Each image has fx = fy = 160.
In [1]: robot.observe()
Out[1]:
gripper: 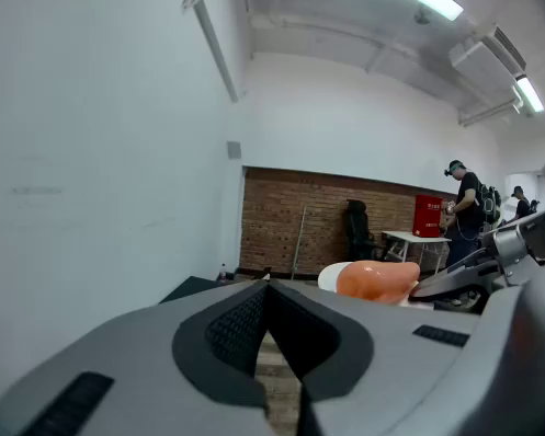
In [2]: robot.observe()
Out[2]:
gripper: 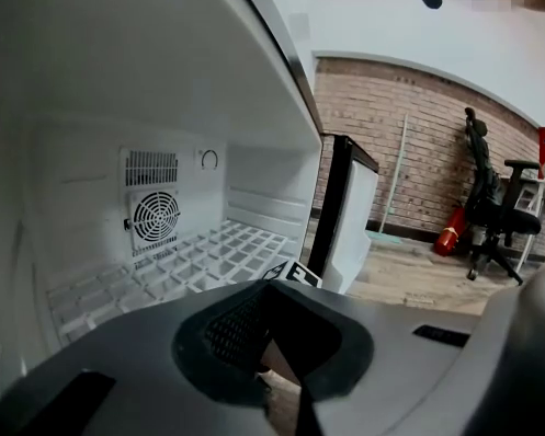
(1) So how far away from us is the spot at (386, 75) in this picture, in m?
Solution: 0.92
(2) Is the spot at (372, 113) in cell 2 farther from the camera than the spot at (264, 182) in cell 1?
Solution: no
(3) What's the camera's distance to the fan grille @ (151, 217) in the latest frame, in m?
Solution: 0.22
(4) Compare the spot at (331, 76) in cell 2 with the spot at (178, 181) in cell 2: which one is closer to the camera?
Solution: spot at (178, 181) in cell 2
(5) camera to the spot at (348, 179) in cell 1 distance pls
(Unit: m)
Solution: 2.04
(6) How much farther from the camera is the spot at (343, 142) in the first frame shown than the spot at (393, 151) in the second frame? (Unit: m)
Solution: 0.73
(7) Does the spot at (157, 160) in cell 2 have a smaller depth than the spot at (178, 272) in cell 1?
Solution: yes
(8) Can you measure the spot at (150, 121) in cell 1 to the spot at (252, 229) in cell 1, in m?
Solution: 1.69
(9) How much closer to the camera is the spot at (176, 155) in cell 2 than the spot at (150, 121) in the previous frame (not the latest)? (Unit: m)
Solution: 0.29
